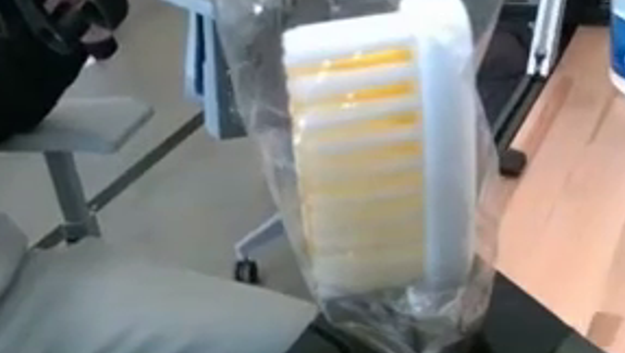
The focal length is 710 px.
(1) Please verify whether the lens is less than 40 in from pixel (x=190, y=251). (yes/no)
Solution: No.
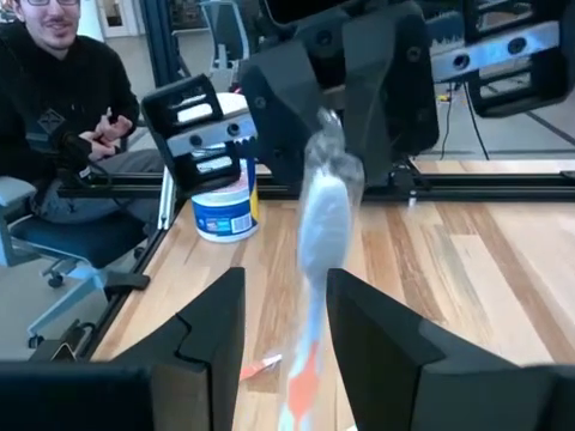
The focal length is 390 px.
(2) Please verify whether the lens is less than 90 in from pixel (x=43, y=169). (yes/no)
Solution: Yes.
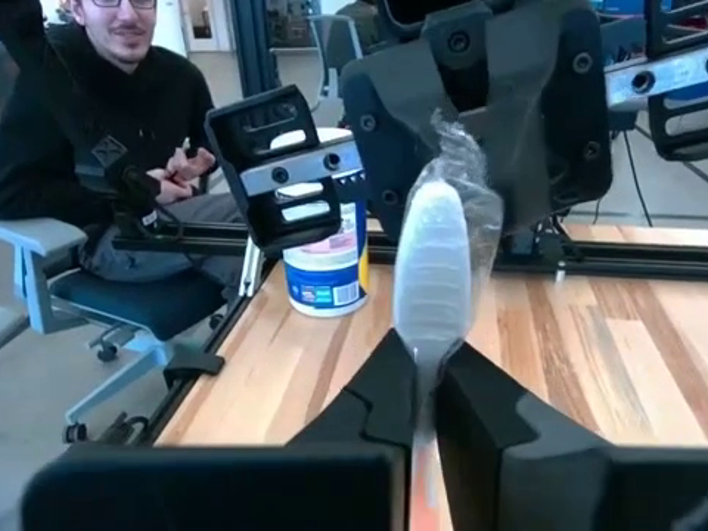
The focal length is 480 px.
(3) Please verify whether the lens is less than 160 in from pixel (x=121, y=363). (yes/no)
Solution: Yes.
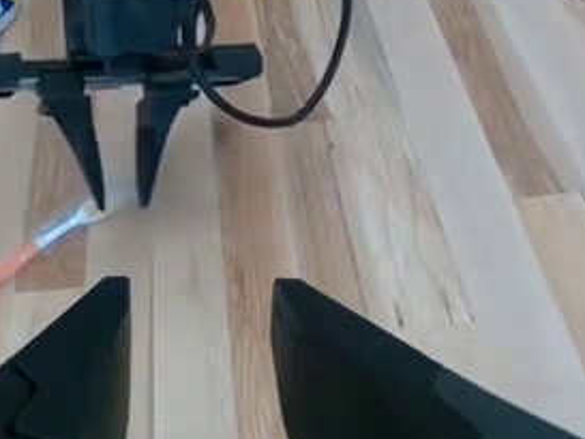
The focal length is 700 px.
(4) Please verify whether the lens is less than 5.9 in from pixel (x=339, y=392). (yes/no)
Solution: Yes.
